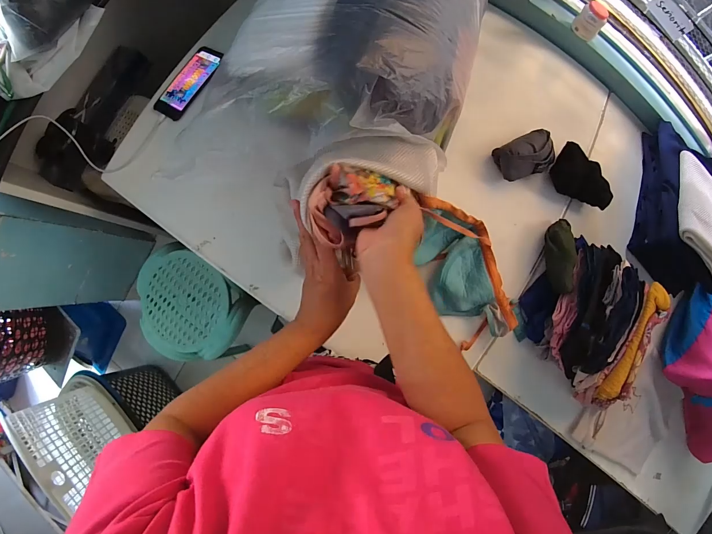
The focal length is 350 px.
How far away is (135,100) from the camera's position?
0.82m

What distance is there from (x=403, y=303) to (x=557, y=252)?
1.117 feet

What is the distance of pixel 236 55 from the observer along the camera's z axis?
39.9 centimetres

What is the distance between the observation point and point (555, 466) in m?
0.85

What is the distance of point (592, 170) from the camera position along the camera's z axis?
51.8cm

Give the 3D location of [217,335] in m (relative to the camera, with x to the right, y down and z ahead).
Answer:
(-0.353, 0.176, 0.839)

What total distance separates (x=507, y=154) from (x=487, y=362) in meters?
0.34

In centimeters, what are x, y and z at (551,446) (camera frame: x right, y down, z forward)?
(60.2, 50.9, 82.6)

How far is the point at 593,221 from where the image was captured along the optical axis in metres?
0.56

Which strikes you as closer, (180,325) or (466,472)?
(466,472)

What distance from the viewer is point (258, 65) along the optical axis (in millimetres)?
378

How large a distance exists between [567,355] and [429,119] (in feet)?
1.38

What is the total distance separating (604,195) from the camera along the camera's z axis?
0.52 metres

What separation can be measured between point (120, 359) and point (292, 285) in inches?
52.05

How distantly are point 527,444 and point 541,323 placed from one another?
1.881 ft

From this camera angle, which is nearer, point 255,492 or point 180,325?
point 255,492

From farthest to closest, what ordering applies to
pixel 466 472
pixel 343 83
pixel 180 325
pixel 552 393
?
pixel 180 325 → pixel 552 393 → pixel 343 83 → pixel 466 472

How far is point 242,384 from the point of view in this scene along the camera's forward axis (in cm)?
35.3

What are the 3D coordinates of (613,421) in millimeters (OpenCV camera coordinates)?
(558, 304, 539)

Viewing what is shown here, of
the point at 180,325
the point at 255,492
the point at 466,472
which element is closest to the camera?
the point at 255,492

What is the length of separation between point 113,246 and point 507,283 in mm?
1345

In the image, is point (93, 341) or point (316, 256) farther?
point (93, 341)

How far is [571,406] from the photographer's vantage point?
1.776 ft
